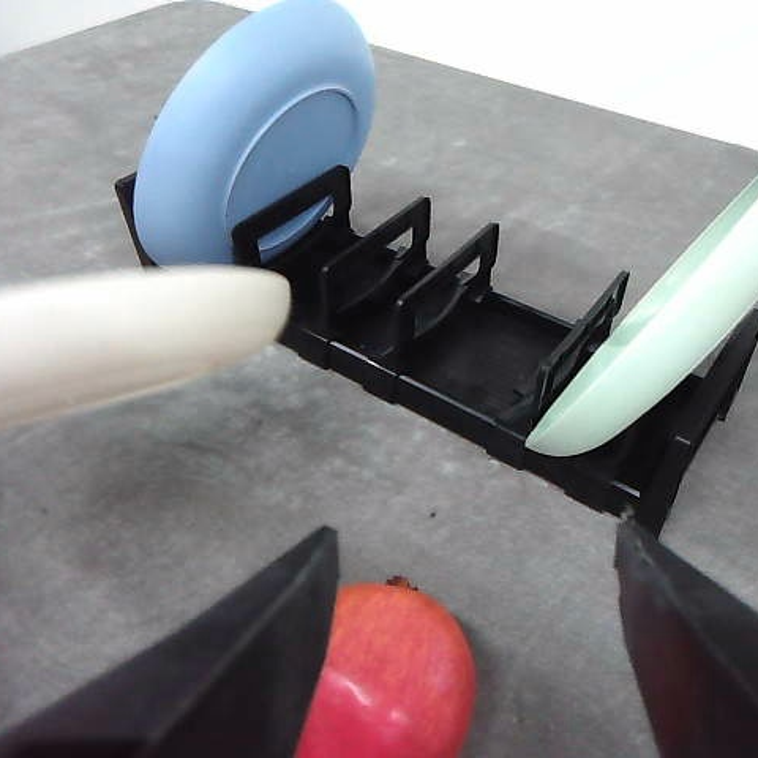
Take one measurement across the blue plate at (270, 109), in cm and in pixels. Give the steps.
Physical span ~ 17.0 cm
Edges: (136, 220), (364, 40)
Span in pixels = sqrt((364 - 136)**2 + (220 - 40)**2) = 290 px
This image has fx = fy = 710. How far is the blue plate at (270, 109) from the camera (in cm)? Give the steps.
Depth = focal length * physical span / span in pixels = 710 * 17.0 / 290 = 41.6 cm
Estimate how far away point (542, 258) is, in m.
0.557
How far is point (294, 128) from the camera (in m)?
0.419
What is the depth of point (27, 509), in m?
0.375
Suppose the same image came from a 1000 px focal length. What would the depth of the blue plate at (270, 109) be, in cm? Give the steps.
Depth = focal length * physical span / span in pixels = 1000 * 17.0 / 290 = 58.6 cm
